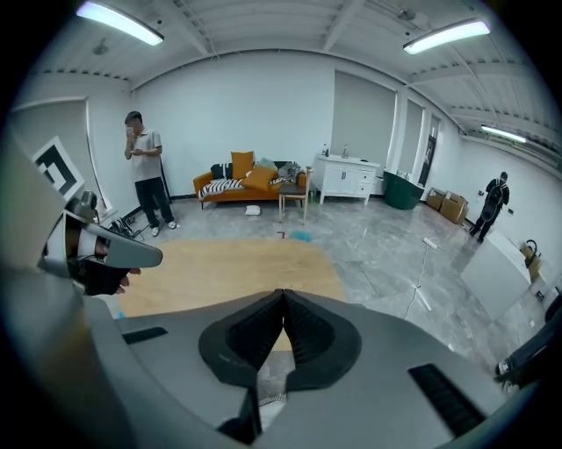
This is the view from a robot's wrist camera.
Measured from the camera, the farther of the surface at [171, 292] and the surface at [173, 215] is the surface at [173, 215].
Of the surface at [335, 258] and the surface at [183, 146], the camera is closer to the surface at [335, 258].
In this image, the depth of the surface at [194, 244] is roughly 2.0 feet.
The surface at [329, 240] lies at roughly 4.5 feet from the camera.
